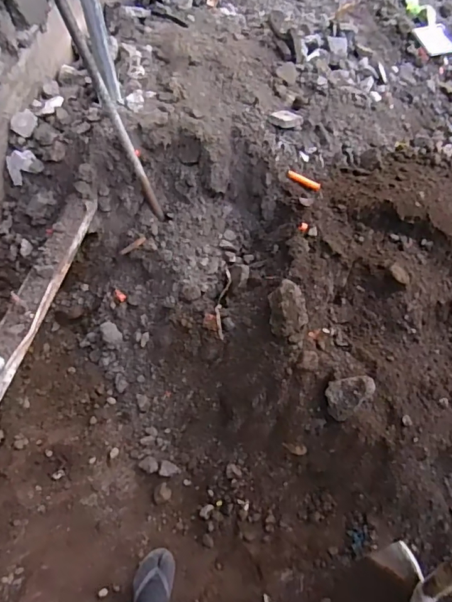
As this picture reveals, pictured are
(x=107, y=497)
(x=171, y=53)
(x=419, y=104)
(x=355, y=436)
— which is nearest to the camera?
(x=355, y=436)

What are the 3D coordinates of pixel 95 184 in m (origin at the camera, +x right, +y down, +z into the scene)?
(-0.373, -0.335, 1.369)

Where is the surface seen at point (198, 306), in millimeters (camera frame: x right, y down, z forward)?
(-81, 17, 1377)

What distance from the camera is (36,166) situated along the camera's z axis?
1.40 m

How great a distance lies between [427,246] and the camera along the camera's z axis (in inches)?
57.96

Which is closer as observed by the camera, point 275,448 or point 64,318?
point 275,448

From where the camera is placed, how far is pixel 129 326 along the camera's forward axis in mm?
1474

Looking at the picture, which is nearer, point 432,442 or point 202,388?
point 432,442

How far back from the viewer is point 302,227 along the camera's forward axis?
1.34m

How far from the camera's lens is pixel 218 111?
1.46 metres

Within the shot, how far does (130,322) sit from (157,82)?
742 millimetres

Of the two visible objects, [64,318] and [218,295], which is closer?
[218,295]

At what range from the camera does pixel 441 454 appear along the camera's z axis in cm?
121.9

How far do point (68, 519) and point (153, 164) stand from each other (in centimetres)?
103.3

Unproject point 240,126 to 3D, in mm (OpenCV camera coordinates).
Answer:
(42, -521, 1428)

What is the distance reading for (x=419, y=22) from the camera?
2072 millimetres

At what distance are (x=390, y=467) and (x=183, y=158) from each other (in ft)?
3.37

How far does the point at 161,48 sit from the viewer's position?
1.53 m

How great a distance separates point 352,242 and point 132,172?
0.67m

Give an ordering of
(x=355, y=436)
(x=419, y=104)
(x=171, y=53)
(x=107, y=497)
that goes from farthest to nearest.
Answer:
(x=419, y=104) → (x=171, y=53) → (x=107, y=497) → (x=355, y=436)

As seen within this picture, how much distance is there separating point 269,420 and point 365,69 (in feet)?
4.61

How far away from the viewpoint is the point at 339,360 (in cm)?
122.0

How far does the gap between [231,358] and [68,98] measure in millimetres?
948
